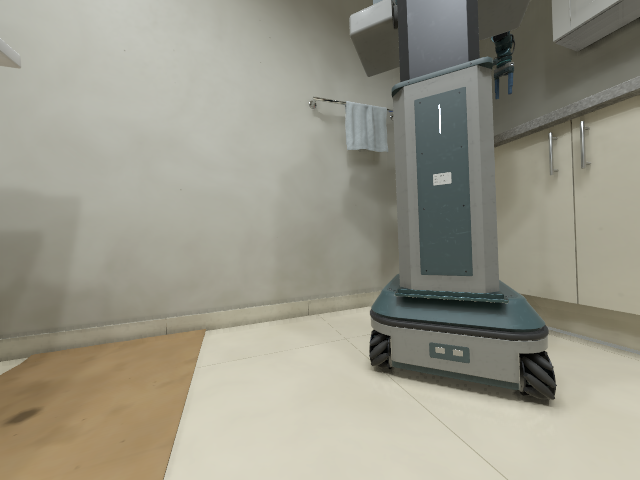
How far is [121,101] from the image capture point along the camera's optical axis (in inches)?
44.14

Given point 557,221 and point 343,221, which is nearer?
point 557,221

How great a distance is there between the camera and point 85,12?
108.0cm

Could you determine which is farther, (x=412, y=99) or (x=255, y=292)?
(x=255, y=292)

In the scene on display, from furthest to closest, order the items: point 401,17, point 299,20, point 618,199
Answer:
1. point 299,20
2. point 618,199
3. point 401,17

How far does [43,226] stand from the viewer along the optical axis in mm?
1026

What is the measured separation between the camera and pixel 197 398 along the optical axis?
0.690m

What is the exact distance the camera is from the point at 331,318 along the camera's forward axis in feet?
4.383

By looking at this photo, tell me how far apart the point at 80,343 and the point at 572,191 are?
2132 mm

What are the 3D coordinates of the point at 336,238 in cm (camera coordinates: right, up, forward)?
(10.1, 0.9, 147.7)

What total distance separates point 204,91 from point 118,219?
0.761 metres

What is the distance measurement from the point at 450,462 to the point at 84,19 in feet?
6.651

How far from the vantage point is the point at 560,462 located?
18.01 inches

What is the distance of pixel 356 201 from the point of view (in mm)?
1525

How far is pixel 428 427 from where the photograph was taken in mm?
553

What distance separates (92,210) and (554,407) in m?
1.767

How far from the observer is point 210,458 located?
0.496m

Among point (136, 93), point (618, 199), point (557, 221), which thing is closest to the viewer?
point (618, 199)

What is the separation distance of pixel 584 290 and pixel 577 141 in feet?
1.858

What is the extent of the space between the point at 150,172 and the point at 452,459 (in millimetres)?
1482

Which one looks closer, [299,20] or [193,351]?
[193,351]

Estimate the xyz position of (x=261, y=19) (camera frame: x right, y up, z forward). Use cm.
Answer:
(-32.6, 122.8, 133.9)

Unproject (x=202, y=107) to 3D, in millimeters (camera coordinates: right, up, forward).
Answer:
(-604, 681, 1235)
